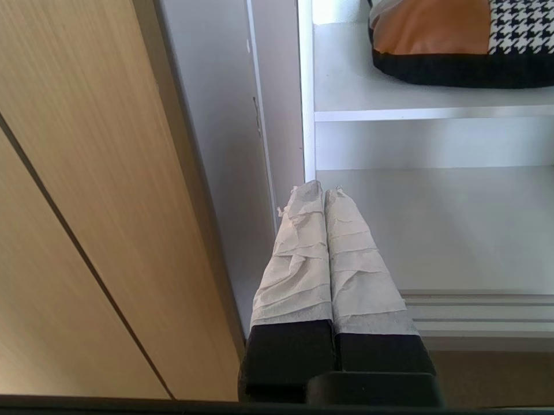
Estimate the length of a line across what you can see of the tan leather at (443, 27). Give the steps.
Actual span ≈ 16.6 cm
Endpoints: (373, 27), (490, 27)
Apparent span = 490 - 373 = 117 px
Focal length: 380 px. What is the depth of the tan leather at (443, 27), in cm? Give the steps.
Distance = focal length · actual span / apparent span = 380 · 16.6 / 117 = 53.9 cm
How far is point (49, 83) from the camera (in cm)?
33.0
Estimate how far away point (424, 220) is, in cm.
99.6
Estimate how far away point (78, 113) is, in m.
0.35
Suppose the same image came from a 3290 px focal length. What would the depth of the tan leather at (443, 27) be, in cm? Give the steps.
Distance = focal length · actual span / apparent span = 3290 · 16.6 / 117 = 466.8 cm
